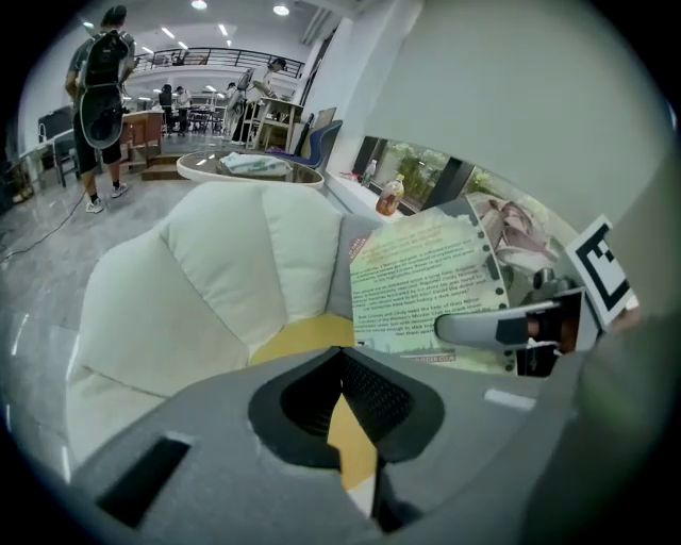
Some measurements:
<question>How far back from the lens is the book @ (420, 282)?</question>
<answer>157 mm</answer>
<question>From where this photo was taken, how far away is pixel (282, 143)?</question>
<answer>2148 mm</answer>
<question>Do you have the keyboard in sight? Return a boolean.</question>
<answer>False</answer>
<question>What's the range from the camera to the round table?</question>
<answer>350 mm</answer>
